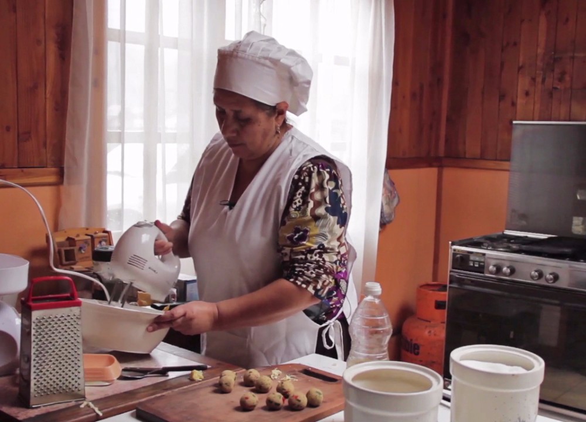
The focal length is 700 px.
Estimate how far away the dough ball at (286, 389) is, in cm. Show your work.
Edge pixels: (278, 382), (292, 393)
Actual span ~ 3.4 cm
Apparent span = sqrt((292 - 278)**2 + (393 - 382)**2) = 18 px
Distance from the camera = focal length * actual span / apparent span = 700 * 3.4 / 18 = 132.2 cm
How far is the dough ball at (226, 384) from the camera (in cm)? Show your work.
Edge pixels: (226, 375), (226, 393)
Actual span ~ 3.5 cm
Apparent span = 393 - 375 = 18 px
Distance from the camera = focal length * actual span / apparent span = 700 * 3.5 / 18 = 136.1 cm
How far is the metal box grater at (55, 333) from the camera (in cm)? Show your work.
Edge pixels: (47, 275), (52, 403)
Actual span ~ 24.7 cm
Apparent span = sqrt((52 - 47)**2 + (403 - 275)**2) = 128 px
Distance from the camera = focal length * actual span / apparent span = 700 * 24.7 / 128 = 135.1 cm
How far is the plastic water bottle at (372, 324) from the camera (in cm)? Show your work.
Edge pixels: (373, 281), (368, 361)
Actual span ~ 26.5 cm
Apparent span = sqrt((373 - 368)**2 + (361 - 281)**2) = 80 px
Distance from the camera = focal length * actual span / apparent span = 700 * 26.5 / 80 = 231.9 cm
